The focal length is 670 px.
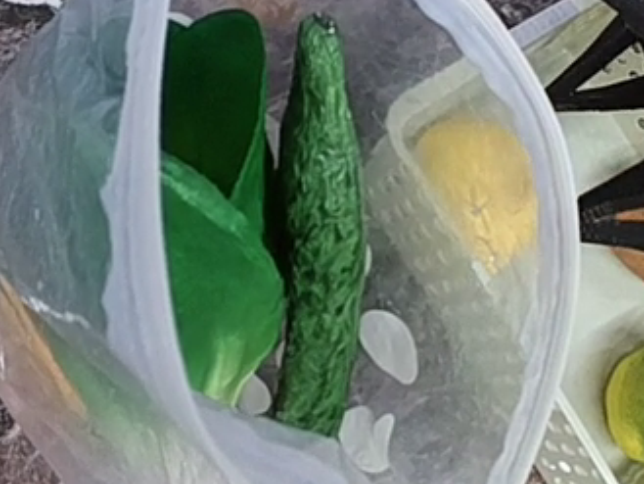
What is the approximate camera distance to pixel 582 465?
0.31 metres

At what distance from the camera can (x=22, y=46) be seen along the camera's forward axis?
0.33 meters

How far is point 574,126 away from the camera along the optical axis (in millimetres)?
411

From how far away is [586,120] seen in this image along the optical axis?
416mm

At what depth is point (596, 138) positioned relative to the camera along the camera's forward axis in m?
0.42

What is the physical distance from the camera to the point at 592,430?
379mm

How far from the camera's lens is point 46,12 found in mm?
337

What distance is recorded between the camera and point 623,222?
0.905 ft
